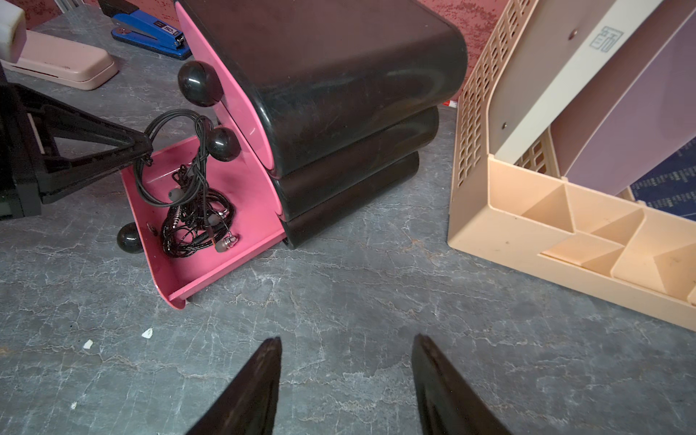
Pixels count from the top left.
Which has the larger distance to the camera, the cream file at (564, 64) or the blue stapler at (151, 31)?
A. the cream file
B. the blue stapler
B
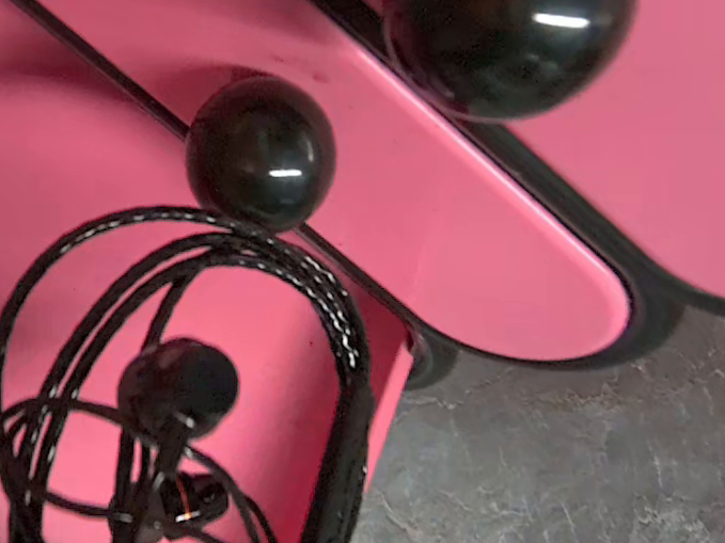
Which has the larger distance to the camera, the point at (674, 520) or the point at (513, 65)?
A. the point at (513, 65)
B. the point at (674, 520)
B
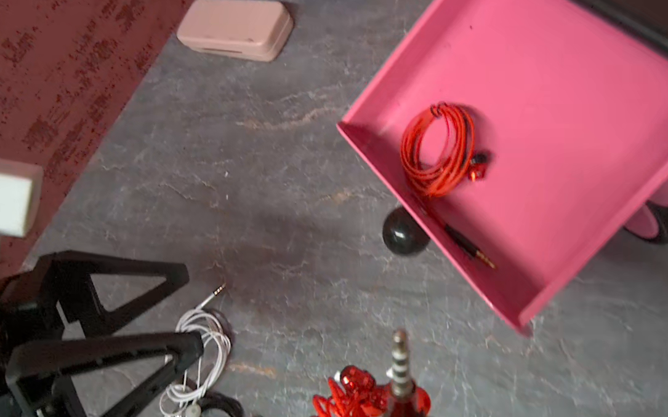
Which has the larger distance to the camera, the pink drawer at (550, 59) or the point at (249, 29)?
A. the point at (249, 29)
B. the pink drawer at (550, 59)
A
